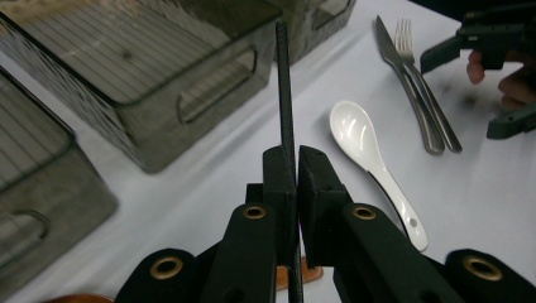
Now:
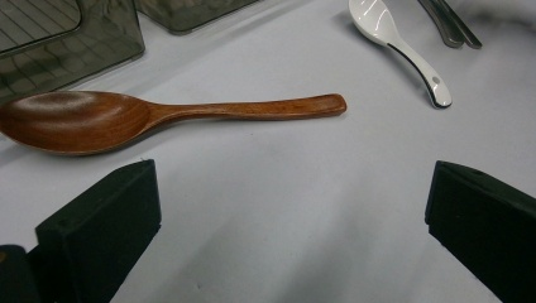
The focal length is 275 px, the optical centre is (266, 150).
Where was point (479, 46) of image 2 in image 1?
[460, 151]
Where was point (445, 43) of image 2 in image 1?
[426, 149]
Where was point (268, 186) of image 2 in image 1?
out of view
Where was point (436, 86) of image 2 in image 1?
[413, 231]
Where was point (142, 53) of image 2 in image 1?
[117, 208]
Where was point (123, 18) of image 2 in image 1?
[92, 200]
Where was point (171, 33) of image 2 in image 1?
[146, 173]
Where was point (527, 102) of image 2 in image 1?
[502, 229]
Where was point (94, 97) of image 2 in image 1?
out of view
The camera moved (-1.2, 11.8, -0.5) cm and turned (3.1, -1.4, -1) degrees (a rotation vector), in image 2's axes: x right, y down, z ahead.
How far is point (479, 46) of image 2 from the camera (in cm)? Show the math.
Same point in image 1: (460, 151)
Lens distortion: small
Without the rotation = (460, 151) rotated by (-3.1, 1.4, 1) degrees = (470, 170)
Disparity in y = 170 − 46 = 124 px
Pixels from centre = 170 − 150 = 20 px
Depth = (focal length × move down − pixels from centre × move ahead) ÷ disparity = (275 × 11.8 − 20 × (-0.5)) ÷ 124 = (3245 − (-10)) ÷ 124 = 3255 ÷ 124 = 26.2 cm
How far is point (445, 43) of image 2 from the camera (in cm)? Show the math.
Same point in image 1: (426, 149)
Lens distortion: small
Without the rotation = (426, 149) rotated by (-3.1, 1.4, 1) degrees = (435, 167)
Disparity in y = 167 − 43 = 124 px
Pixels from centre = 167 − 150 = 17 px
Depth = (focal length × move down − pixels from centre × move ahead) ÷ disparity = (275 × 11.8 − 17 × (-0.5)) ÷ 124 = (3245 − (-8.5)) ÷ 124 = 3253.5 ÷ 124 = 26.2 cm
